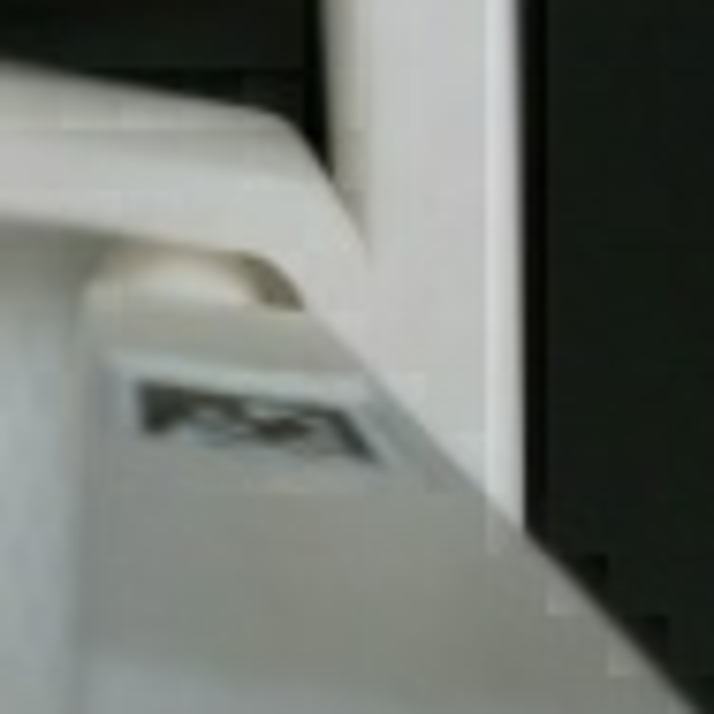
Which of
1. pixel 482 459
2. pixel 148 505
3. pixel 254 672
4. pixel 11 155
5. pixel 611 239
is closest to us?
pixel 254 672

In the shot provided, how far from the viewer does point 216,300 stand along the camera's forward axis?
0.161m

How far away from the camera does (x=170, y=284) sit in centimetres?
15.9

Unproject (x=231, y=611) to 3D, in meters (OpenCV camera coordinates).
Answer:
(-0.006, 0.007, 0.062)

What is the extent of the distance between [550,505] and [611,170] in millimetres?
33

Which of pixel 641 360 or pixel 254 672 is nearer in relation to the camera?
pixel 254 672

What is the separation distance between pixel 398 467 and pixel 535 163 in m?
0.106

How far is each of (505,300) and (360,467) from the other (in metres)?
0.077

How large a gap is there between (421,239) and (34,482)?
0.217ft

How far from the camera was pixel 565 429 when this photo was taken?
0.209 meters

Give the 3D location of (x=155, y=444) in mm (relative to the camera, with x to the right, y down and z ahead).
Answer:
(-15, 4, 92)

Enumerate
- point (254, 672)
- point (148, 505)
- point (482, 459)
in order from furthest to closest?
point (482, 459) → point (148, 505) → point (254, 672)

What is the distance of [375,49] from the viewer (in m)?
0.162

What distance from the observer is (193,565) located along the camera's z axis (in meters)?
0.068

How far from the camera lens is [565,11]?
199mm

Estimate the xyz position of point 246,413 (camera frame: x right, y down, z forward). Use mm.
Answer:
(-10, 3, 108)

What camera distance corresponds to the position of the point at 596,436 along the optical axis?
210 millimetres

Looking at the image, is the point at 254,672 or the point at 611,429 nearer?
the point at 254,672

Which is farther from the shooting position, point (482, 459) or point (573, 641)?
point (482, 459)

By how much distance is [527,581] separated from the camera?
0.079 meters

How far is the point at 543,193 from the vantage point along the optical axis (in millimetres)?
202

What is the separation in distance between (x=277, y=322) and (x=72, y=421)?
45 mm
